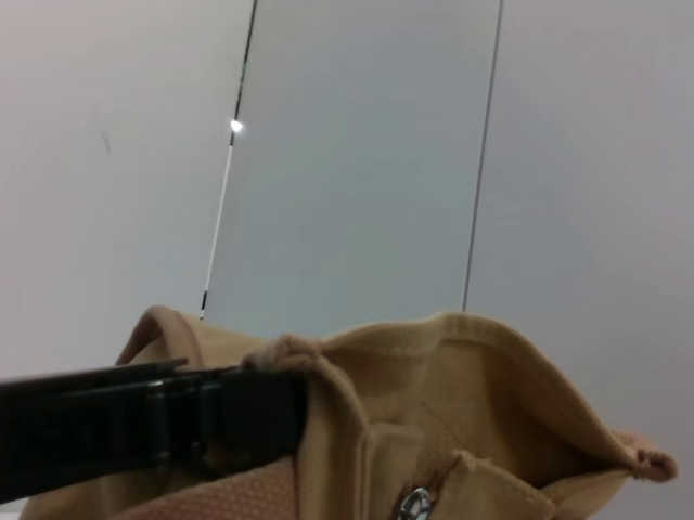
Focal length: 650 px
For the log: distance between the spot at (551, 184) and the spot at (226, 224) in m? 0.435 m
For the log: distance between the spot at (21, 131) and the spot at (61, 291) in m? 0.176 m
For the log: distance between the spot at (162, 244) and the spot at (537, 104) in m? 0.472 m
